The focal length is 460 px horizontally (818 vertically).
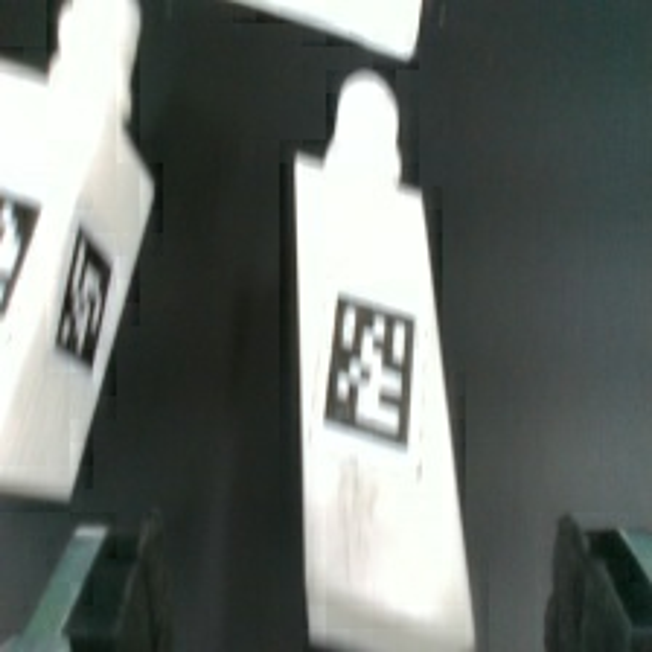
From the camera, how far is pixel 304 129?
0.595 ft

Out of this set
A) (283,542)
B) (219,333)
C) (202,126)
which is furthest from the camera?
(202,126)

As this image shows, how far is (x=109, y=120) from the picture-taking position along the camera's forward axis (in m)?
0.140

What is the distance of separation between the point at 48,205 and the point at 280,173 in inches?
3.05

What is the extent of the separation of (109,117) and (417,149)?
0.356 feet

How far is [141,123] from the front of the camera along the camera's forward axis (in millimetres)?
181

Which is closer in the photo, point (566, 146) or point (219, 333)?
point (219, 333)

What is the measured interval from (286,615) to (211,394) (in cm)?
4.6

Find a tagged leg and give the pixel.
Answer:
[365,379]

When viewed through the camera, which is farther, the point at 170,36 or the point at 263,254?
the point at 170,36

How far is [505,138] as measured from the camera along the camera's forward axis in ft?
0.595

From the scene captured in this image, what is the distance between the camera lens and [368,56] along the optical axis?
195 mm

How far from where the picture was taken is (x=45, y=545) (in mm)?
133

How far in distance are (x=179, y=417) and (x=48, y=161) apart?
55 mm

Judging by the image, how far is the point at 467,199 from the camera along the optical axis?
17.3 cm

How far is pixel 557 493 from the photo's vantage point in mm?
140

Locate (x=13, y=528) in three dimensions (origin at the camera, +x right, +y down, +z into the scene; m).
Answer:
(-0.093, 0.034, 0.134)

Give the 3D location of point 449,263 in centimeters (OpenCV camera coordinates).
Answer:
(4.2, -1.2, 16.4)
